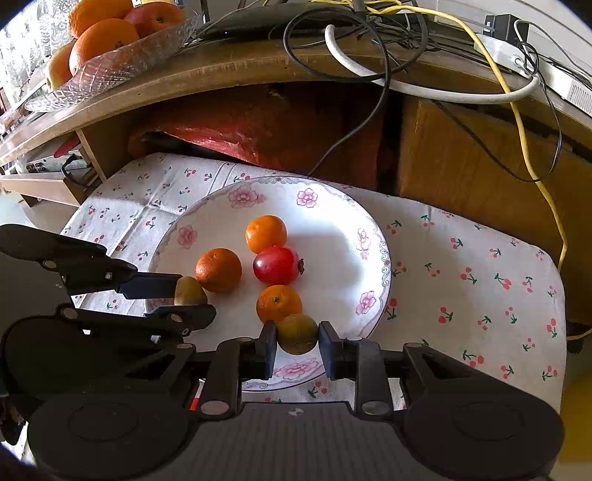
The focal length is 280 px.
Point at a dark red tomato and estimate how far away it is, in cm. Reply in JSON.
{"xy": [276, 266], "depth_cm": 19.2}
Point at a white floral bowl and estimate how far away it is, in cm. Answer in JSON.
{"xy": [344, 284], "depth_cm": 20.0}
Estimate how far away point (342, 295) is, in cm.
19.5
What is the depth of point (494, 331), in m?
0.168
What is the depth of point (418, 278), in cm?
20.4
